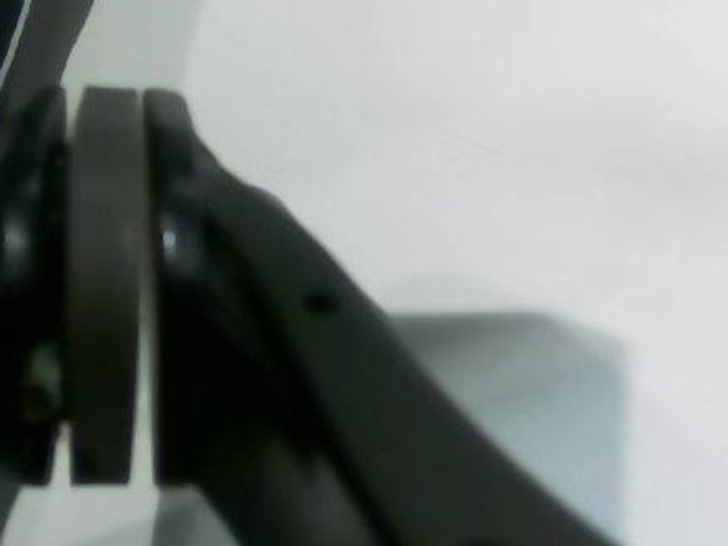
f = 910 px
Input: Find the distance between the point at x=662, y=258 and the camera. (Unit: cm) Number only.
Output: 15.2
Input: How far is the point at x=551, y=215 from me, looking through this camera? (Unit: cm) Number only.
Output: 15.5
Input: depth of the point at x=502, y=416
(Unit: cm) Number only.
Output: 16.1
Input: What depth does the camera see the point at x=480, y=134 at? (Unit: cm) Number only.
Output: 15.6
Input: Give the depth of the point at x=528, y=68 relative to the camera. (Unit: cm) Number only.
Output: 15.3
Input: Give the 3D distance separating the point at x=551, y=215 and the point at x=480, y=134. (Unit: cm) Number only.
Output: 1.7
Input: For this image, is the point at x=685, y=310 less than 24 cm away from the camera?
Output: Yes.
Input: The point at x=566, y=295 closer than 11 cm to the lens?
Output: No.
